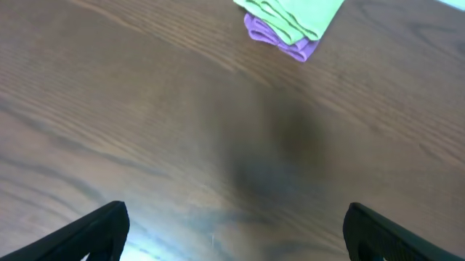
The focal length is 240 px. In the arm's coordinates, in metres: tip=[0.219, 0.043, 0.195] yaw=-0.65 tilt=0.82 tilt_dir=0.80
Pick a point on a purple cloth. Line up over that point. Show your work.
Purple cloth: at (262, 33)
Going straight down, the gripper lands at: (211, 217)
Error right in the image ≈ 0.068 m
Error up in the image ≈ 0.272 m
Image right, in the arm's axes = (cos(yaw), sin(yaw)) = (cos(-0.65), sin(-0.65)) = (0.796, -0.605)
Image up, in the arm's axes = (-sin(yaw), cos(yaw)) = (0.605, 0.796)
Move = error right * image right + error up * image up = 0.068 * (0.796, -0.605) + 0.272 * (0.605, 0.796) = (0.219, 0.175) m
Goal = tip + move = (0.219, 0.043) + (0.219, 0.175) = (0.438, 0.218) m
Length of the move = sqrt(0.219^2 + 0.175^2) = 0.280 m
Lined up already (within 0.02 m)? 0.280 >= 0.02, so no
